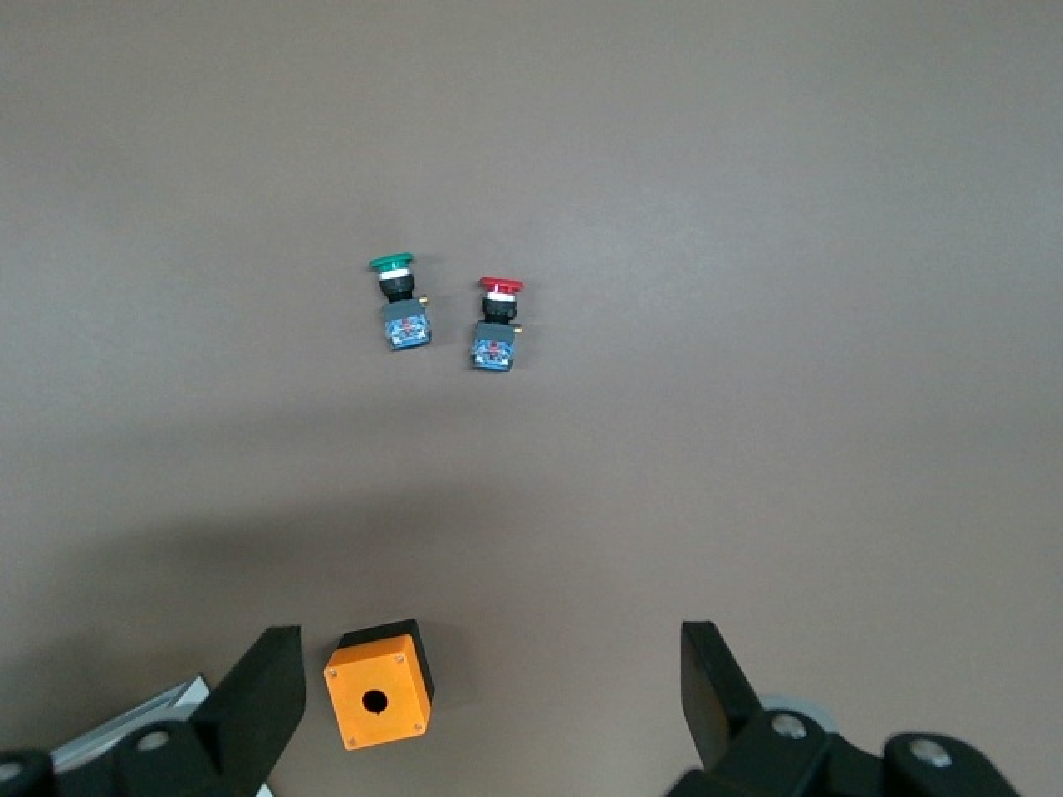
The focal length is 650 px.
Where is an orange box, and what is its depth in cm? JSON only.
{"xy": [379, 684], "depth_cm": 54.6}
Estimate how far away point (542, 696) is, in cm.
62.0
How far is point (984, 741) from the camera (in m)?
0.636
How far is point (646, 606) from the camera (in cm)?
61.0
